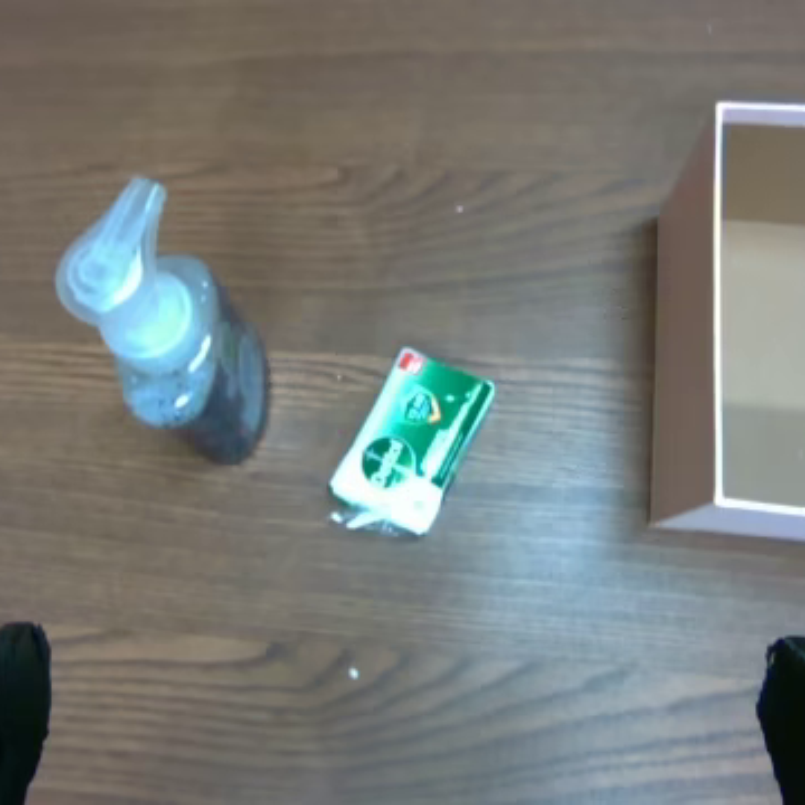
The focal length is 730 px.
Prompt: How far is the green packet near (410, 439) from me, looking through this camera? A rough figure will do.
Response: 38 centimeters

Prompt: Range to the spray bottle near (177, 347)? A rough figure will do.
Response: 31 centimeters

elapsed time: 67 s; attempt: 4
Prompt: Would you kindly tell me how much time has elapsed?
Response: 67 seconds.

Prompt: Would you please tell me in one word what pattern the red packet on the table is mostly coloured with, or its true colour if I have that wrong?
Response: Green

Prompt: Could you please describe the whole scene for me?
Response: The view looks down on a brown wood-grain surface holding a clear pump bottle with dark contents, a small packet and part of an open box. The bottle is on the left, the packet is near the middle and the box is cut off by the right edge. Dark gripper tips show at the two lower corners.

Prompt: Give me a length estimate for the green packet near (410, 439). A rough figure will do.
Response: 9 centimeters

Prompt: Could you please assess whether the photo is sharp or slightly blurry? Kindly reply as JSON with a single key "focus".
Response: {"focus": "slightly blurry"}

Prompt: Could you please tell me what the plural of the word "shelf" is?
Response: The plural of "shelf" is "shelves".

Prompt: How far should the jaws open to grab the green packet near (410, 439)? A rough figure will do.
Response: 5 centimeters

